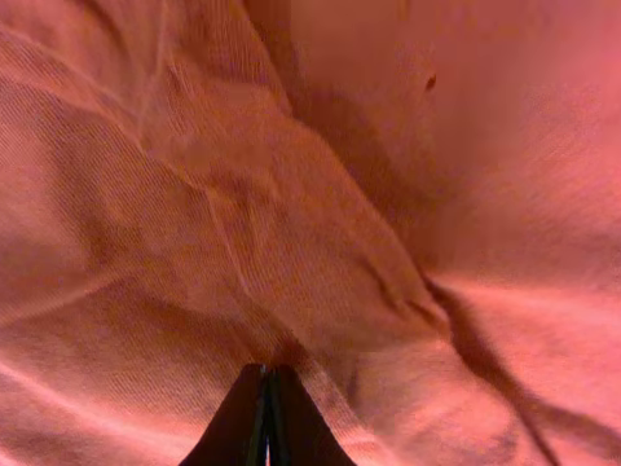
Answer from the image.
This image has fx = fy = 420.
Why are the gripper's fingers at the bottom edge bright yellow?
They aren't yellow; they're dark.
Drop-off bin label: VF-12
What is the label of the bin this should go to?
VF-12
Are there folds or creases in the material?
Yes, several folds and creases run across it.
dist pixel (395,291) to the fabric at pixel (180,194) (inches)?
2.0
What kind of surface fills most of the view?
Rumpled reddish-orange cloth
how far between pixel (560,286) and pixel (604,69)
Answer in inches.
1.5
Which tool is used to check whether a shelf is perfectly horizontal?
A spirit level
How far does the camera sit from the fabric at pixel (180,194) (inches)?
3.5
